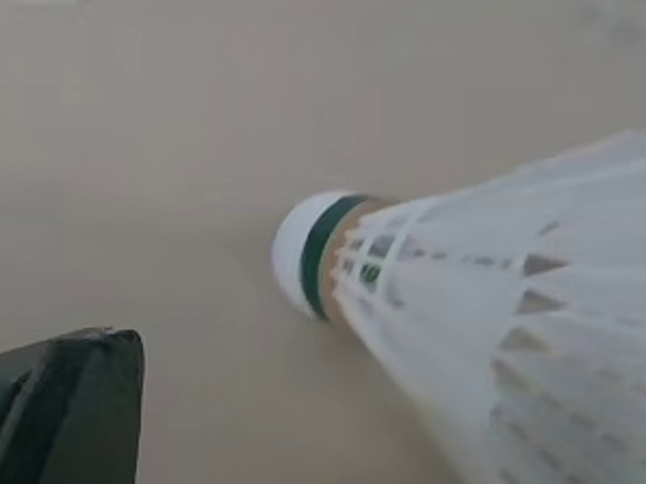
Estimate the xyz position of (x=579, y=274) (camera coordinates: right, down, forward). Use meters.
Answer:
(0.039, 0.005, 0.127)

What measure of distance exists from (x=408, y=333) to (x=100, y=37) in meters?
0.187

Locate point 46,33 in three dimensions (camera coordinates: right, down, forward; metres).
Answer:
(-0.092, -0.069, 0.287)

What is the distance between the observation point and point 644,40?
0.242 metres

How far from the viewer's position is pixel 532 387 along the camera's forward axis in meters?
0.124

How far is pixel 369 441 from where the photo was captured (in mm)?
144

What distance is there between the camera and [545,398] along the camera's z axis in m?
0.124

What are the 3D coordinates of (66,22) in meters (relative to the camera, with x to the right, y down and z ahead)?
(-0.087, -0.074, 0.293)

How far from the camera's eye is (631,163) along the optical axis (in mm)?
130

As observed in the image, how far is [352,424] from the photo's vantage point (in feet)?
0.483

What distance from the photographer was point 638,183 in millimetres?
129

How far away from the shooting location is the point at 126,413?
0.305 ft

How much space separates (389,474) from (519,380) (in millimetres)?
28

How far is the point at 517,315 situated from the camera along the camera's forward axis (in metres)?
0.125

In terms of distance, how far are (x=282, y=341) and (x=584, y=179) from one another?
6.6 centimetres
